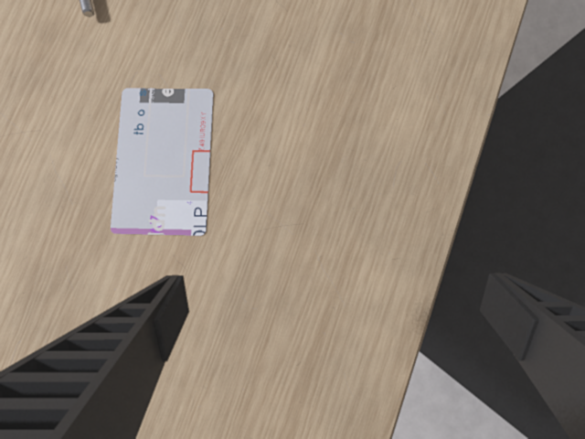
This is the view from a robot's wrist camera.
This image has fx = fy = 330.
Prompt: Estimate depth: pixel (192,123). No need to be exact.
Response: approximately 19 centimeters

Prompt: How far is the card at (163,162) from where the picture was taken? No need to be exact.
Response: approximately 19 centimeters

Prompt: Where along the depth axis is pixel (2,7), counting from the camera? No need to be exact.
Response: approximately 21 centimeters

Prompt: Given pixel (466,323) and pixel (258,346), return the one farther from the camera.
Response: pixel (466,323)

